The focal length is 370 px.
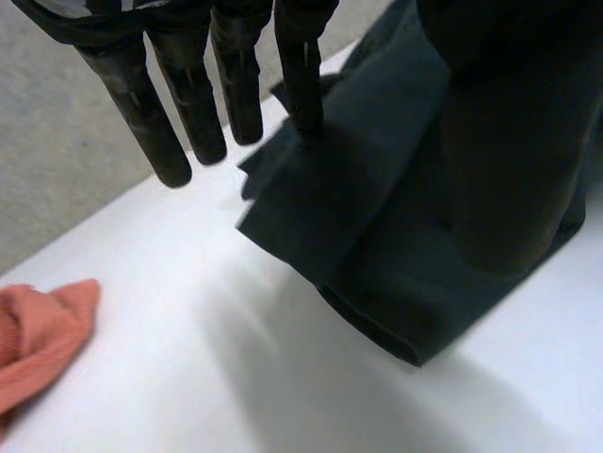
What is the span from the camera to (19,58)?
0.52 metres

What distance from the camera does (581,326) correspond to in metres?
0.17

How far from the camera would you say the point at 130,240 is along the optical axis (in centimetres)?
43.9

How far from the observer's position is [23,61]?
20.65 inches

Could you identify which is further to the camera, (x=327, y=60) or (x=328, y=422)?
(x=327, y=60)

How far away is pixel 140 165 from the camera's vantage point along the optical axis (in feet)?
2.10

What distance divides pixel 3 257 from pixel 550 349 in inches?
28.23

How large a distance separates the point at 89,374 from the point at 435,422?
242mm

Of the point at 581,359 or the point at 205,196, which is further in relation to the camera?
the point at 205,196

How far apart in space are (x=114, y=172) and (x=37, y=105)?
0.460ft

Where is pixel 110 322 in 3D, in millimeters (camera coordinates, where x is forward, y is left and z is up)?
(311, 162, -78)

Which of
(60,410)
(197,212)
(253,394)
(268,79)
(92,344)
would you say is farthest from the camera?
(268,79)

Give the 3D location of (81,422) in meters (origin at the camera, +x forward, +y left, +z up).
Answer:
(0.237, 0.143, -0.125)

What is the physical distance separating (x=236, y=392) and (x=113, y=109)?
0.55 meters

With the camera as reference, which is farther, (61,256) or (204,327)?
(61,256)

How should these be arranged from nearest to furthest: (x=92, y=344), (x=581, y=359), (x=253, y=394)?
(x=581, y=359) → (x=253, y=394) → (x=92, y=344)

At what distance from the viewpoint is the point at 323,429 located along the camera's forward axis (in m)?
0.18

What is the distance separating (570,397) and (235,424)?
159 millimetres

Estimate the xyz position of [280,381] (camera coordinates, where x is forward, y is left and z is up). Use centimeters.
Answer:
(20.8, 1.3, -8.6)

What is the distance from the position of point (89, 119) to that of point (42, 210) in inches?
6.50

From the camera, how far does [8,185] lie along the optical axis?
1.826 ft

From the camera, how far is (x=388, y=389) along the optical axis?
18.4cm

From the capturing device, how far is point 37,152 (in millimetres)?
563
